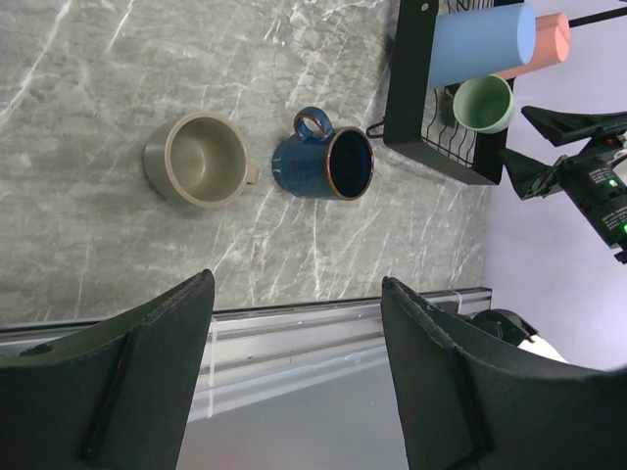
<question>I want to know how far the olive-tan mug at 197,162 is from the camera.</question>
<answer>The photo places the olive-tan mug at 197,162 at a depth of 0.307 meters.</answer>
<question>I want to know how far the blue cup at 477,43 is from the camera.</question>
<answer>The photo places the blue cup at 477,43 at a depth of 0.406 meters.</answer>
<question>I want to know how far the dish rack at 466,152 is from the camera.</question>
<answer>The photo places the dish rack at 466,152 at a depth of 0.658 meters.</answer>
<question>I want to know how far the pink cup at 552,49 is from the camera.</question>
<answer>The photo places the pink cup at 552,49 at a depth of 0.490 meters.</answer>
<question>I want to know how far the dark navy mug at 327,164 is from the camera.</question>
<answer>The photo places the dark navy mug at 327,164 at a depth of 0.313 meters.</answer>
